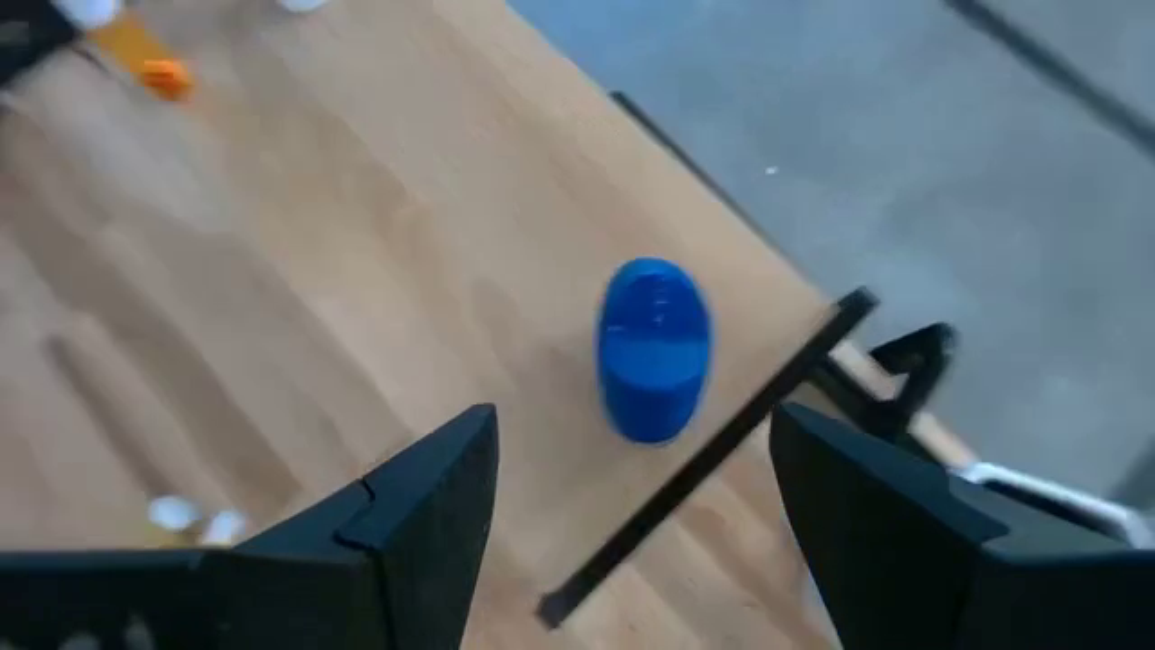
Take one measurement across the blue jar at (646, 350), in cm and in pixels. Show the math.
True span: about 3.9 cm
Endpoints: (598, 350), (711, 350)
Span in the image = 711 - 598 = 113 px
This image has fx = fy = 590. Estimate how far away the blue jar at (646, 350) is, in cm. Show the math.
Distance from the camera = focal length * true span / span in the image = 590 * 3.9 / 113 = 20.4 cm
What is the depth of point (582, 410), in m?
0.286
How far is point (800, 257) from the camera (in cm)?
136.2
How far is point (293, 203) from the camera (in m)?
0.311
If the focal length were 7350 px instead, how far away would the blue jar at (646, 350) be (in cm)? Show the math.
Distance from the camera = focal length * true span / span in the image = 7350 * 3.9 / 113 = 253.7 cm
